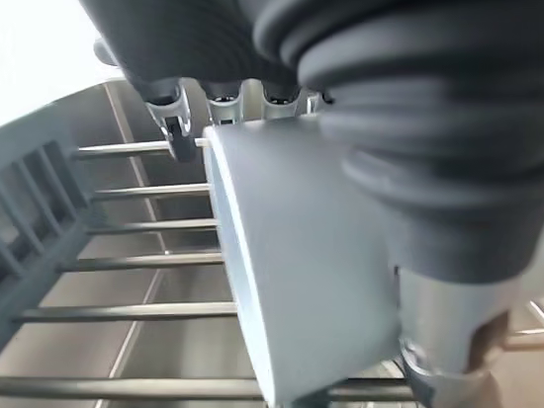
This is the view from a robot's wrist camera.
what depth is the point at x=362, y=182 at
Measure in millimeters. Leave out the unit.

66

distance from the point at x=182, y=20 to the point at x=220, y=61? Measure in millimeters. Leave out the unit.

16

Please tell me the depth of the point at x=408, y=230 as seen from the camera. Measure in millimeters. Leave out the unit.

63

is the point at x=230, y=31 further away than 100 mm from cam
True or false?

False

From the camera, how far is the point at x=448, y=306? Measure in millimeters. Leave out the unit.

70

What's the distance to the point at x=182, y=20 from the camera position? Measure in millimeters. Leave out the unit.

72

